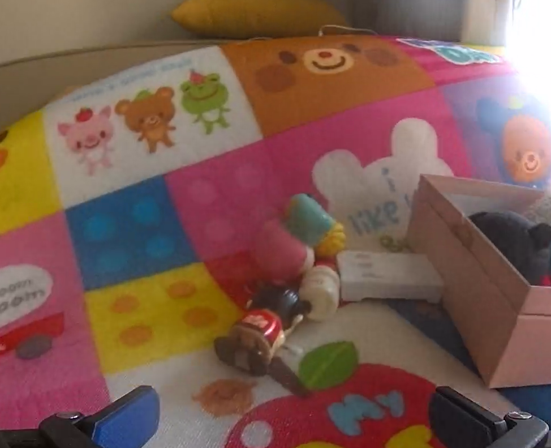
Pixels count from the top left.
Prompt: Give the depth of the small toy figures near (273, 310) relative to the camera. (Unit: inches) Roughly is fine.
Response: Roughly 9 inches from the viewpoint.

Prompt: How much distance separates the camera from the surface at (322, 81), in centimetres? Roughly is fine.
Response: I'd say 41 centimetres.

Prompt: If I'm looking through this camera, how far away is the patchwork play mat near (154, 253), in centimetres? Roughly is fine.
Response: The depth is 33 centimetres.

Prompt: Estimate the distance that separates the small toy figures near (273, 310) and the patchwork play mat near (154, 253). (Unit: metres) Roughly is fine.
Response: The distance is about 0.14 metres.

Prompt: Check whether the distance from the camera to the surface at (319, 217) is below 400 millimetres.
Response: Yep

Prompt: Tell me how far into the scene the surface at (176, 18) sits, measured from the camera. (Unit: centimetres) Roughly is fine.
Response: It's roughly 87 centimetres from the lens.

